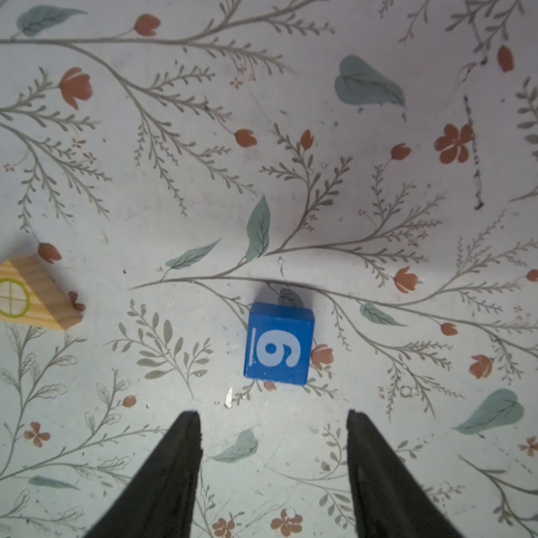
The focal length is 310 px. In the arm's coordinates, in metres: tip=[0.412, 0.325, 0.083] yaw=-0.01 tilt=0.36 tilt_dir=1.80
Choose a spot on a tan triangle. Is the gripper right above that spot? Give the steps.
Tan triangle: pixel (18, 294)
Going straight down, the gripper lands at: (279, 360)
Gap right in the picture: about -0.120 m
Gap up in the picture: about 0.027 m
Picture right, in the arm's axes = (cos(yaw), sin(yaw)) = (cos(-0.01), sin(-0.01)) = (1.000, -0.010)
Picture up, in the arm's axes = (-sin(yaw), cos(yaw)) = (0.010, 1.000)
Move = gap right * picture right + gap up * picture up = -0.120 * (1.000, -0.010) + 0.027 * (0.010, 1.000) = (-0.120, 0.028) m
Goal = tip + move = (0.412, 0.325) + (-0.120, 0.028) = (0.292, 0.353) m
Length of the move = sqrt((-0.120)^2 + 0.028^2) = 0.123 m
Lined up (within 0.02 m)? 0.123 >= 0.02, so no
